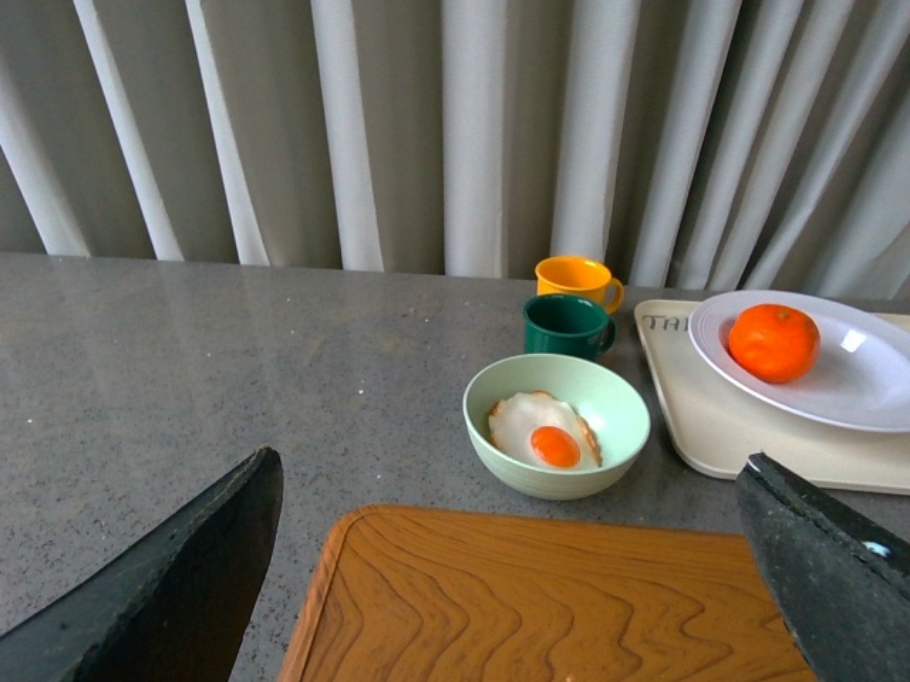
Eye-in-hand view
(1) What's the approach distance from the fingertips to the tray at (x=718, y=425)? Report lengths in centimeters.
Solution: Around 30 cm forward.
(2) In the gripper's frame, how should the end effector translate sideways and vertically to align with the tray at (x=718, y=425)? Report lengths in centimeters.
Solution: The gripper should go 21 cm right and 22 cm down.
